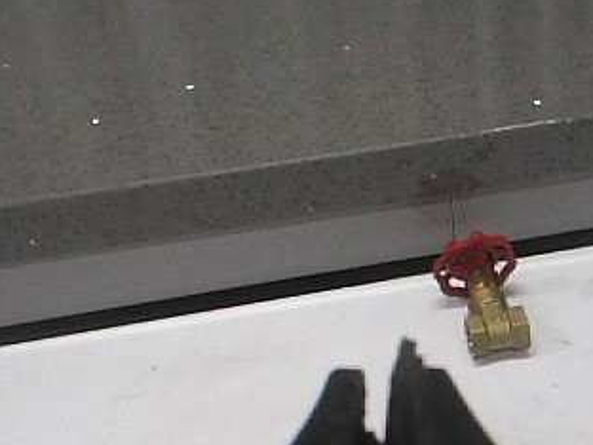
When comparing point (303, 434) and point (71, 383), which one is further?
point (71, 383)

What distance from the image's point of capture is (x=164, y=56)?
2.545ft

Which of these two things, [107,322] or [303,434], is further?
[107,322]

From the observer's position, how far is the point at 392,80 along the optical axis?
2.169 ft

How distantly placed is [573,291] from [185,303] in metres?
0.25

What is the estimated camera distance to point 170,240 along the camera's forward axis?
592mm

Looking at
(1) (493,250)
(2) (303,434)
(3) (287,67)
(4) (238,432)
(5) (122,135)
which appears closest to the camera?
(2) (303,434)

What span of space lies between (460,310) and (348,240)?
8.6 cm

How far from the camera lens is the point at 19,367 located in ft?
1.94

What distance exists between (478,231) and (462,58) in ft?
0.61

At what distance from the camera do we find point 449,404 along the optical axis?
0.351 feet

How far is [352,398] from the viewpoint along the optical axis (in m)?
0.11

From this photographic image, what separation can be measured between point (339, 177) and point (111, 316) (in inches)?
6.97

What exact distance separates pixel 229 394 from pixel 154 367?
5.7cm

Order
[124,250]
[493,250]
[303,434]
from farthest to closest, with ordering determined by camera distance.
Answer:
[124,250] → [493,250] → [303,434]

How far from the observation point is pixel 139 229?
1.922 ft

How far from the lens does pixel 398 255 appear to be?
609 mm

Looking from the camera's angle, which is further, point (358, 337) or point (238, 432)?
point (358, 337)

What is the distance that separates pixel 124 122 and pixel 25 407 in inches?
8.21

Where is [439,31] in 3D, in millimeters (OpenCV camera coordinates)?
(115, -154, 741)

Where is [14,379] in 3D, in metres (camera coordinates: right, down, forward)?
(-0.167, 0.094, 0.581)

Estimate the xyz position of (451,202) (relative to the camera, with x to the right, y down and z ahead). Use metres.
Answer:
(0.099, -0.013, 0.590)

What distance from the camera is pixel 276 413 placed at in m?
0.52
